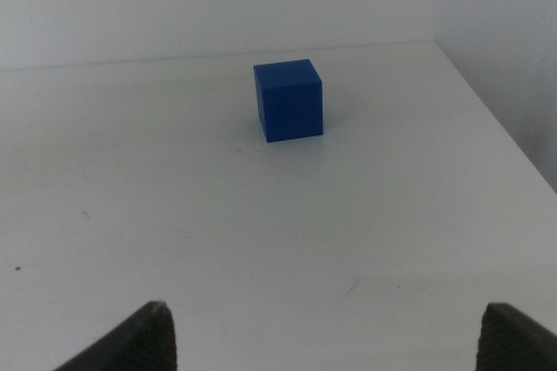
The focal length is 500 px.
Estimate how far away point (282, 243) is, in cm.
34.1
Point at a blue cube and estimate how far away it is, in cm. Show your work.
Position in the image: (289, 100)
Edge pixels: (285, 61), (295, 139)
Size in the image = sqrt((295 - 285)^2 + (139 - 61)^2) = 79 px
Real size ≈ 7.0 cm
Depth = focal length * real size / size in the image = 500 * 7.0 / 79 = 44.3 cm
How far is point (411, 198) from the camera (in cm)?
37.3
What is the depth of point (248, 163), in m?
0.423
